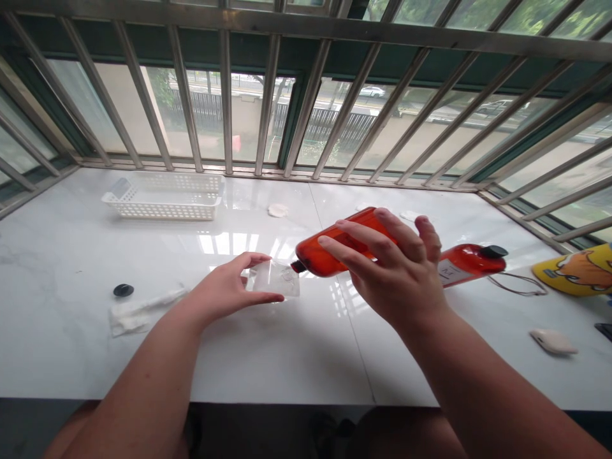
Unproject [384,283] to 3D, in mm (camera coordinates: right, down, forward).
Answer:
(75, 72, 227)

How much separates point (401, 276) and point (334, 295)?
0.21 m

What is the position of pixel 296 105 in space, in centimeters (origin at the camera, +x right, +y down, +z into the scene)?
(-2.9, -44.2, 53.5)

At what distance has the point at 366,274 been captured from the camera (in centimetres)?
22.5

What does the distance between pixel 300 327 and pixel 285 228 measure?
0.83 meters

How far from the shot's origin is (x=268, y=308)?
0.35 m

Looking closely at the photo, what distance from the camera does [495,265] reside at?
0.41 m

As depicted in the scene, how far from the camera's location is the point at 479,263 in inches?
16.40

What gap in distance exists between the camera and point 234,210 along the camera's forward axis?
0.82 m

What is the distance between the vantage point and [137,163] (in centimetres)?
51.5

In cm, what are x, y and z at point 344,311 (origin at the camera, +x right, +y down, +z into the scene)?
(6.3, 19.5, 38.8)

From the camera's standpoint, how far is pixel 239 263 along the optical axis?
28.8 centimetres

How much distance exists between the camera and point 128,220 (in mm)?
397

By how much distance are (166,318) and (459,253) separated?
0.49 meters

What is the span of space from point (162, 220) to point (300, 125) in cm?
48.7

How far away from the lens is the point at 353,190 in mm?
788

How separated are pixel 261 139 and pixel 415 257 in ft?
1.77
